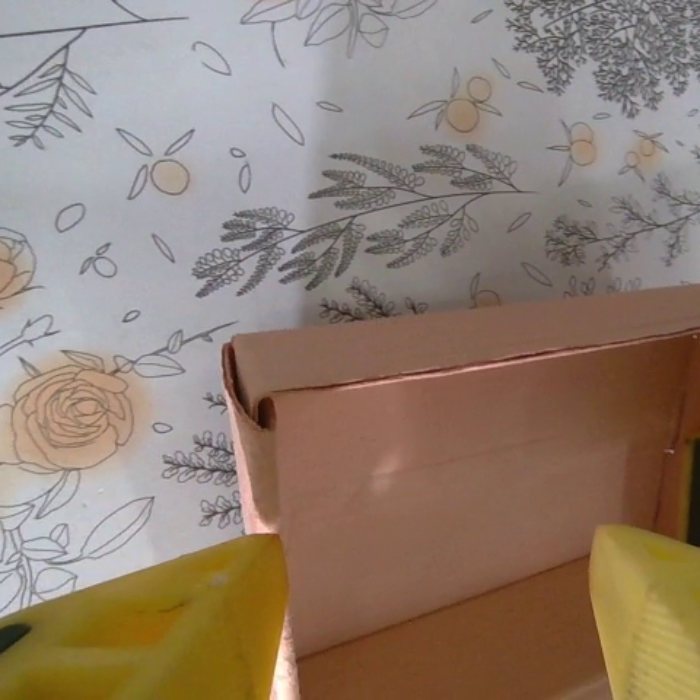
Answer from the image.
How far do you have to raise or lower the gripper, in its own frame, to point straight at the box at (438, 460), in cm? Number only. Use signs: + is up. -2.6
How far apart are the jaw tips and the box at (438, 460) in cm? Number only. 6.6
